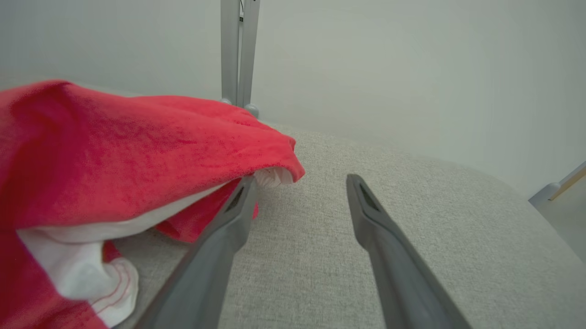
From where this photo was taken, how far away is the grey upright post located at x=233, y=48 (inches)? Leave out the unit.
20.1
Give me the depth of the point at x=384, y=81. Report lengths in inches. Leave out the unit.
20.6
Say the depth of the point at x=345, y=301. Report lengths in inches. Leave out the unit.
5.8
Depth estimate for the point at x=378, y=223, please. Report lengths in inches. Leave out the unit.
3.1
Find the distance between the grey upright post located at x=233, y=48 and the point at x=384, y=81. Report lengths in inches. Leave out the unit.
14.0
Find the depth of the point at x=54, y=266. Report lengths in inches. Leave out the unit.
3.9
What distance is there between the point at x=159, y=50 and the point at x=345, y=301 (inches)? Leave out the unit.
24.6
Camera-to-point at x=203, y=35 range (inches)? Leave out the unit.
19.5
